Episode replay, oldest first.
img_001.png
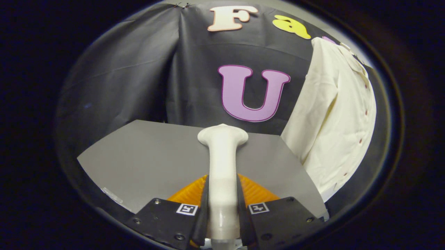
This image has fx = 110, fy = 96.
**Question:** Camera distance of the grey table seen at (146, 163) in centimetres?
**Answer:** approx. 15.8 cm

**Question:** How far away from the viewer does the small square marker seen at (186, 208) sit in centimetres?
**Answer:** approx. 5.7 cm

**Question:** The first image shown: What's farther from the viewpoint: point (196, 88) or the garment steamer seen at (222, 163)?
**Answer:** point (196, 88)

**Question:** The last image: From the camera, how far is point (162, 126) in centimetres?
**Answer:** approx. 31.7 cm

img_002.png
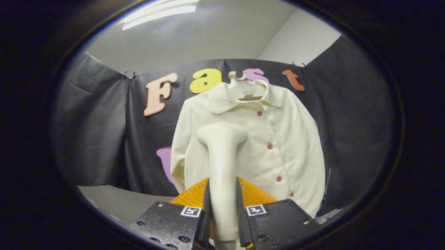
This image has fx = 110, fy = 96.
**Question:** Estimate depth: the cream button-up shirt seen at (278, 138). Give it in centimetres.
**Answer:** approx. 26.6 cm

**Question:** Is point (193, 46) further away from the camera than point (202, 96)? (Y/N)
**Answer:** Y

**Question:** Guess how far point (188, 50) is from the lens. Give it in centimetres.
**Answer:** approx. 153.4 cm

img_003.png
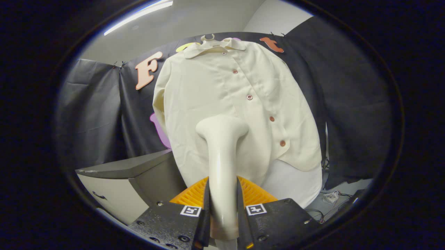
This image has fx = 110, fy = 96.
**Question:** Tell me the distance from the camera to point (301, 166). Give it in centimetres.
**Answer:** approx. 24.3 cm

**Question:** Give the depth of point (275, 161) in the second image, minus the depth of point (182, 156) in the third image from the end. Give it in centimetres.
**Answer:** 4.3 cm

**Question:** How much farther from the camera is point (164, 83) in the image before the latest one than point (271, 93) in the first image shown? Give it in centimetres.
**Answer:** 22.0 cm

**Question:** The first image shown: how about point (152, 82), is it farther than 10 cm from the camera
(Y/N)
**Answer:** Y

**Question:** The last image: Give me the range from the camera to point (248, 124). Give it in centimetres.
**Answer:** approx. 25.7 cm

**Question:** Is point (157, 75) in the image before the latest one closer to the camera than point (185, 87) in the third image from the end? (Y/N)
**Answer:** N

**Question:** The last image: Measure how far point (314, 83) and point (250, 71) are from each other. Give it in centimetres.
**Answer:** approx. 79.4 cm

